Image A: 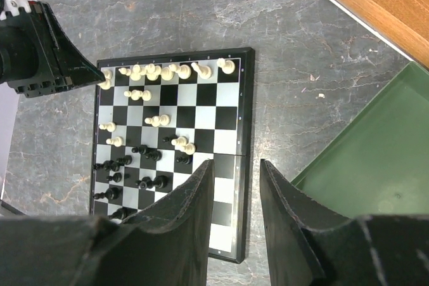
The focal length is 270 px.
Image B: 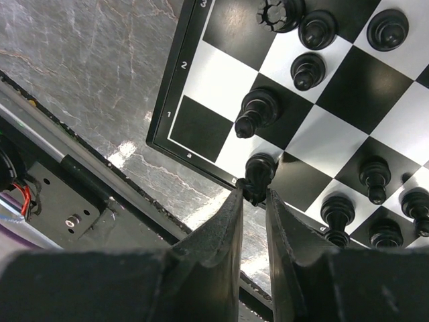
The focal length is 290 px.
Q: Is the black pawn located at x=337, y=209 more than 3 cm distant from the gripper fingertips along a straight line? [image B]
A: yes
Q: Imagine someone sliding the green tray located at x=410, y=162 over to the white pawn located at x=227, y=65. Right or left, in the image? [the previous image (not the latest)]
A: left
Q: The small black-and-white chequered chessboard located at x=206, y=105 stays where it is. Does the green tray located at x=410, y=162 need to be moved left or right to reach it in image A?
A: left
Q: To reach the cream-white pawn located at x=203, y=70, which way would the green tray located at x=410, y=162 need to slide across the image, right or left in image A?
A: left
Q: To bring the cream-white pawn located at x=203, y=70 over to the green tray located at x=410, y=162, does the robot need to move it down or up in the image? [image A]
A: down
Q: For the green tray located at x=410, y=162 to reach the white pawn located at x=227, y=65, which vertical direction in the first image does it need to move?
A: up
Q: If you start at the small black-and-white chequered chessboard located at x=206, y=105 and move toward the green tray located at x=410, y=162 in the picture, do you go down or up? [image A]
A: down
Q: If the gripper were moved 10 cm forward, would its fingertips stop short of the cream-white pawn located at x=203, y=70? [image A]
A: yes
